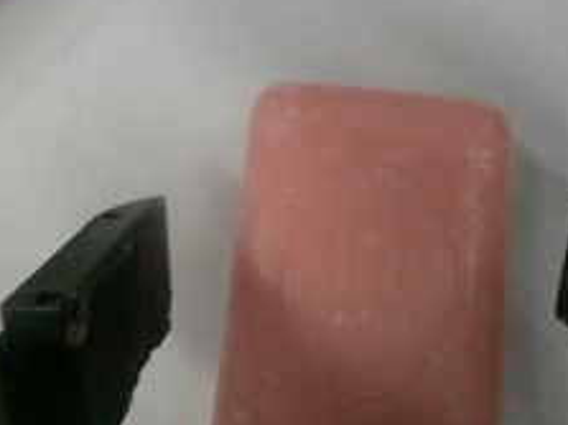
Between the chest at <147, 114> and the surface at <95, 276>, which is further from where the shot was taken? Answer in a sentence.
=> The camera can't see the chest from here.
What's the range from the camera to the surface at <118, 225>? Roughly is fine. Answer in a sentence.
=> It's about 9 cm away.
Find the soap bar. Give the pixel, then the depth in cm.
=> <365, 291>, 10 cm
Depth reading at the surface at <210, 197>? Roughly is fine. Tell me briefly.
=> Somewhere near 14 cm.
